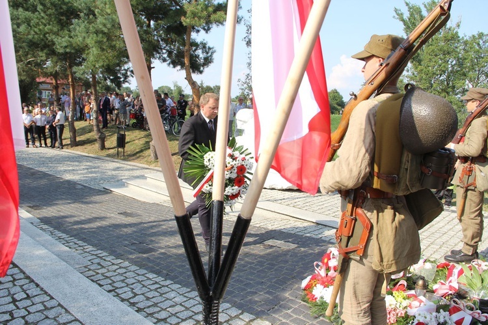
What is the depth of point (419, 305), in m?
3.32
